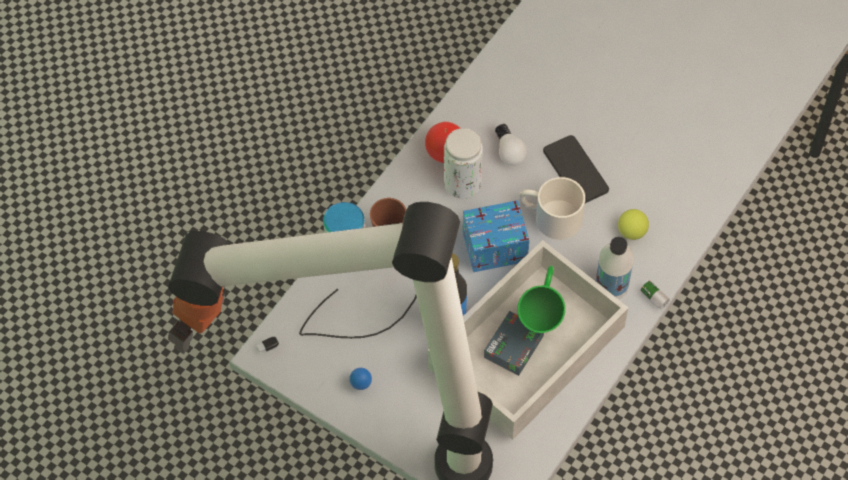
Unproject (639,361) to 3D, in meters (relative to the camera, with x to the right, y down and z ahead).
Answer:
(0.495, 0.279, 4.156)

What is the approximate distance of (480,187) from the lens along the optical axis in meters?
3.376

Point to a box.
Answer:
[495,236]

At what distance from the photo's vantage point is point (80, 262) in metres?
4.298

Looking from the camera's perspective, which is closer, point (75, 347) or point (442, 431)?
point (442, 431)

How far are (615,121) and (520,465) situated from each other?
0.734m

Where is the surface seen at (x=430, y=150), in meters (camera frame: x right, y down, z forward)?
(0.012, -0.167, 3.371)

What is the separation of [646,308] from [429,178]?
18.82 inches

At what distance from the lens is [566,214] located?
10.986 ft

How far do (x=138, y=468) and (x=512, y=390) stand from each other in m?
1.196

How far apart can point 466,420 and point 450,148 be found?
59.0cm

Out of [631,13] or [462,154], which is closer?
[462,154]

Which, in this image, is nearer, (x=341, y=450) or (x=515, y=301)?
(x=515, y=301)

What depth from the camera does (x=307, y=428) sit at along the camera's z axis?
13.385 feet

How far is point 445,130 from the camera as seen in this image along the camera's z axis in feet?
11.005

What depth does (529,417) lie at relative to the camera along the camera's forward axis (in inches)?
122.88

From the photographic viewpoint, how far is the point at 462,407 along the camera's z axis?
2837 mm

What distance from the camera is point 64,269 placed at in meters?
4.289
